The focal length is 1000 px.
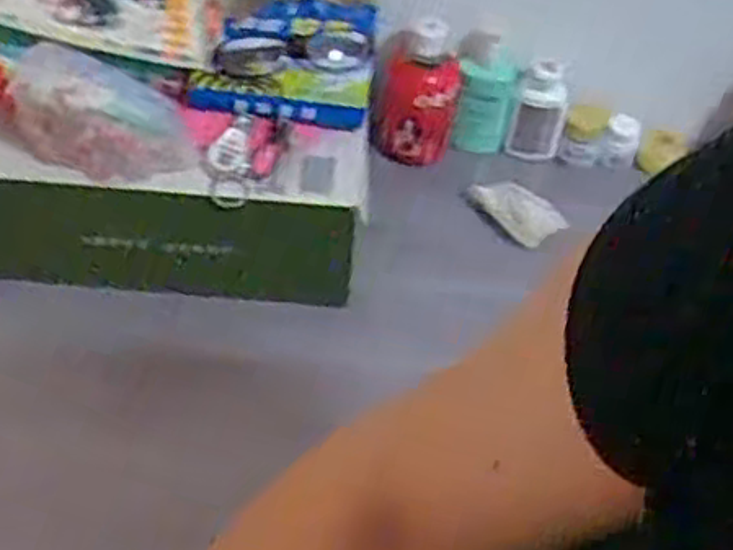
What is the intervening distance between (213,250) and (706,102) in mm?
516

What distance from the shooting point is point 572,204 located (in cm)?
91.4

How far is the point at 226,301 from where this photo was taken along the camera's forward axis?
0.838m

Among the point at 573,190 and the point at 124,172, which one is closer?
the point at 124,172

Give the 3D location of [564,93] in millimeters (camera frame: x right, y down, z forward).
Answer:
(185, -170, 939)

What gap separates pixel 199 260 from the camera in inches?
32.28

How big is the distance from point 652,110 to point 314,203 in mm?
414

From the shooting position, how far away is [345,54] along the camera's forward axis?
82.9 centimetres

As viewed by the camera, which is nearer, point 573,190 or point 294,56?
point 294,56

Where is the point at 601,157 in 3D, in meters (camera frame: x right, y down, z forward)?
(0.224, -0.112, 0.952)

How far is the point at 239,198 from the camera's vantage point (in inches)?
30.26

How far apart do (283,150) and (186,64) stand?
0.104 metres

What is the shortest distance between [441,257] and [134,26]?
1.065 feet

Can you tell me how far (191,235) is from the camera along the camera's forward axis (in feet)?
2.627

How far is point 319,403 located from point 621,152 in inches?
14.94

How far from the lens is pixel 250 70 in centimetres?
80.6

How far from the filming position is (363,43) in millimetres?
838

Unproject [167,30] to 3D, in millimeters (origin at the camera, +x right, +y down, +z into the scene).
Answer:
(-163, -200, 821)

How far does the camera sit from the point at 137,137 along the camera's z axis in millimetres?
748

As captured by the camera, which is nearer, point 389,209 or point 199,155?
point 199,155

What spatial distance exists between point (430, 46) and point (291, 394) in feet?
1.088
